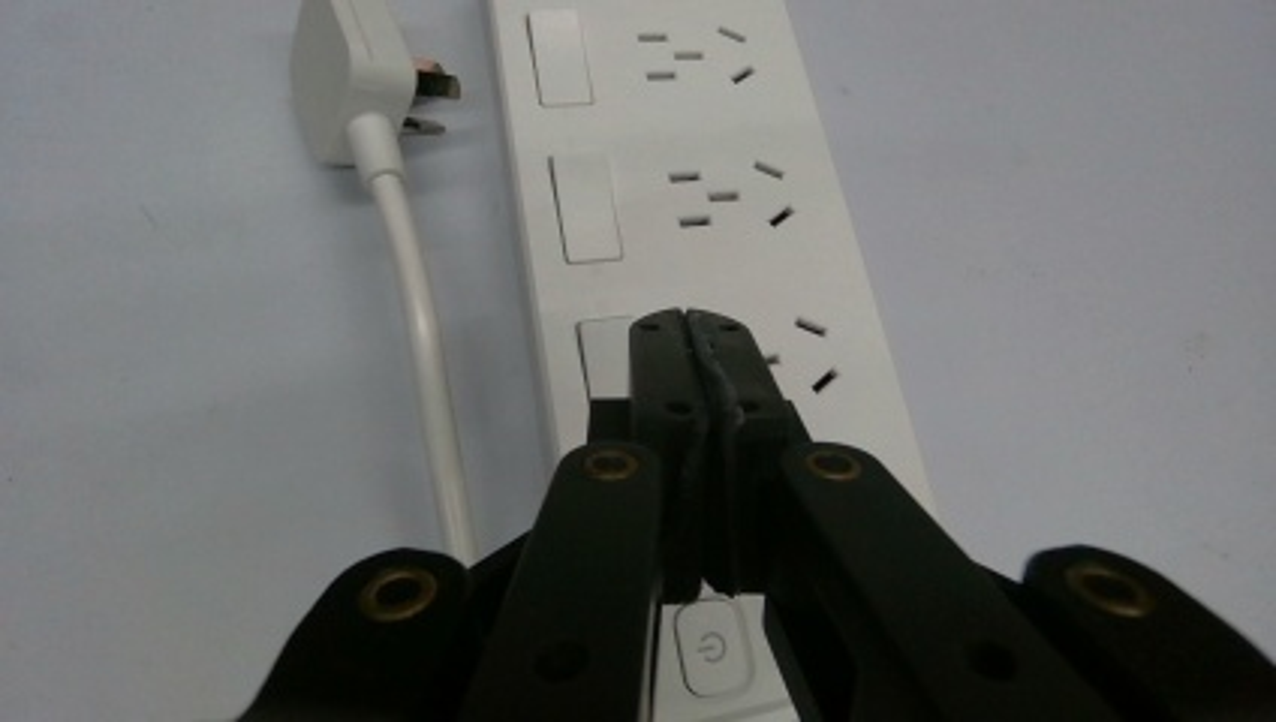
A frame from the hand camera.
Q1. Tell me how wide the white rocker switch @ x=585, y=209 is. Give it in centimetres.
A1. 1.3

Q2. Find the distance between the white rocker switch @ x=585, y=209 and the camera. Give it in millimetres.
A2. 160

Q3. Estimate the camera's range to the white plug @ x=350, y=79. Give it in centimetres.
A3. 14.8

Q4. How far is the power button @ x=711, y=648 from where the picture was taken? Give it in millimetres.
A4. 132

